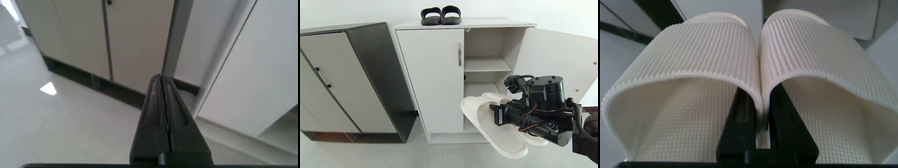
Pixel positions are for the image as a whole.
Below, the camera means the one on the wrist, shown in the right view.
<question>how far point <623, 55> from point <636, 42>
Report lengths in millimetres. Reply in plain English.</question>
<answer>The straight-line distance between point <623, 55> and point <636, 42> is 276 millimeters.</answer>
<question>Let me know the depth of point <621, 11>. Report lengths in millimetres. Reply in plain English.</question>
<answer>Point <621, 11> sits 526 millimeters from the camera.</answer>
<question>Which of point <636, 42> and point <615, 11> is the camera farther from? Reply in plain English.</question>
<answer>Of point <636, 42> and point <615, 11>, the camera is farther from point <636, 42>.</answer>
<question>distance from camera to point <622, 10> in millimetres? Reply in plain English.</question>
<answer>The distance from the camera to point <622, 10> is 527 millimeters.</answer>
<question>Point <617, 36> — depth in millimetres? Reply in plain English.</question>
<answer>Point <617, 36> appears at a camera distance of 626 millimeters.</answer>
